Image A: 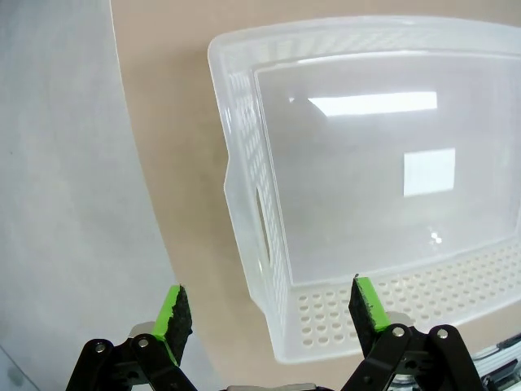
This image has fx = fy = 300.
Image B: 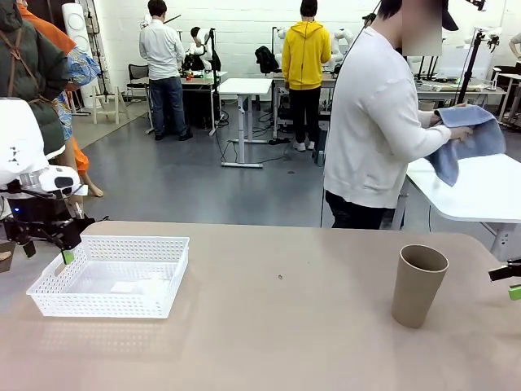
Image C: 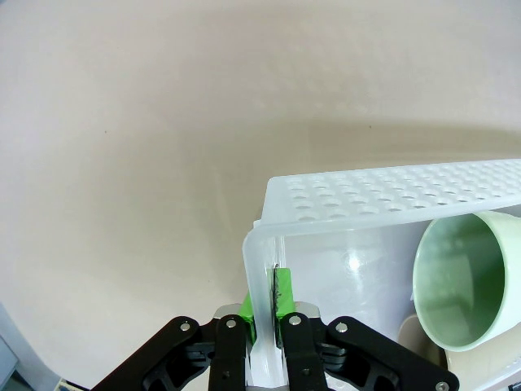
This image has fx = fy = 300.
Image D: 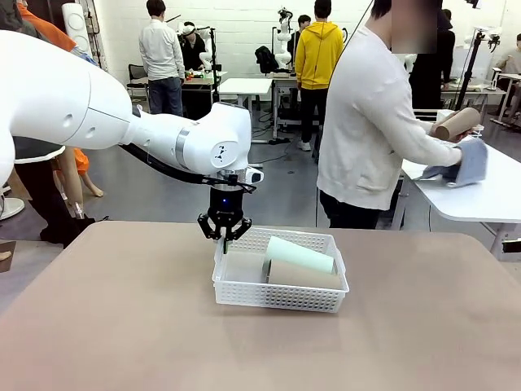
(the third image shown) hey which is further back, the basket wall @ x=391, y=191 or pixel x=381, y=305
pixel x=381, y=305
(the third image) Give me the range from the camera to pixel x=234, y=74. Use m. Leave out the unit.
0.170
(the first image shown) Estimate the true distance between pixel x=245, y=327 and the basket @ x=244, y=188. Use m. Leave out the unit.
0.192
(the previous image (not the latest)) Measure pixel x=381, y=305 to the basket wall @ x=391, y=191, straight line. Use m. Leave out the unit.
0.141
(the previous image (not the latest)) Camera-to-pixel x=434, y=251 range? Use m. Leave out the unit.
0.188
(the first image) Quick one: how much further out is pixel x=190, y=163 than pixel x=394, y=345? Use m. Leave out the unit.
0.121
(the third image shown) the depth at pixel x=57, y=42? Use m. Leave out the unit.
0.165
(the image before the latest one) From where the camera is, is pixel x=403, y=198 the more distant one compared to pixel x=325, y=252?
no
